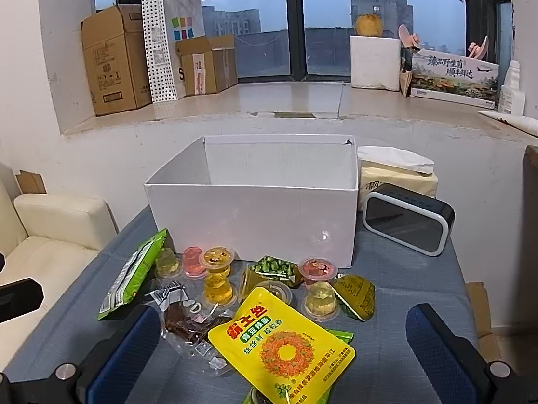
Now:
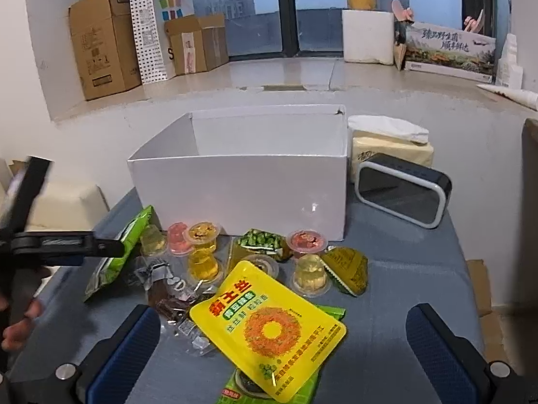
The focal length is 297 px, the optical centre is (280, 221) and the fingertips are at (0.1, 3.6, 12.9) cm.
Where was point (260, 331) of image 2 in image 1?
[275, 353]
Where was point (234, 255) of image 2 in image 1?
[249, 281]
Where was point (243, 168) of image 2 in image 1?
[259, 198]
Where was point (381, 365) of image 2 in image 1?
[387, 385]
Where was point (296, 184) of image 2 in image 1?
[307, 214]
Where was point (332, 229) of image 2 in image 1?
[341, 256]
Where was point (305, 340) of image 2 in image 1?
[318, 362]
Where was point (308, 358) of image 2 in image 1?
[320, 379]
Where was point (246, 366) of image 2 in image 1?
[261, 385]
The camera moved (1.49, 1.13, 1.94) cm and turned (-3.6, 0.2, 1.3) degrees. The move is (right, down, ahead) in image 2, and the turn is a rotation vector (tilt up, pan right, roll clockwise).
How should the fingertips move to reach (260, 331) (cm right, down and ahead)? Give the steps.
Match in image 1: (275, 353)
Lens distortion: too large to triangulate
Estimated depth ≈ 24.4 cm
Right of the camera ≈ -1.8 cm
Down from the camera ≈ 9.4 cm
Offset = (right, down, depth) - fingertips = (-1.8, 9.4, 24.4) - (0.1, 3.6, 12.9) = (-1.9, 5.8, 11.5) cm
Would the fingertips close on that exact spot? no
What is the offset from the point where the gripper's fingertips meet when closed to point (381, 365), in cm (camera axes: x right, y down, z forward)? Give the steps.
Match in image 1: (387, 385)
Lens distortion: too large to triangulate
Estimated depth ≈ 23.7 cm
Right of the camera ≈ 9.2 cm
Down from the camera ≈ 13.1 cm
Offset = (right, down, depth) - fingertips = (9.2, 13.1, 23.7) - (0.1, 3.6, 12.9) = (9.1, 9.5, 10.8) cm
Would the fingertips close on that exact spot? no
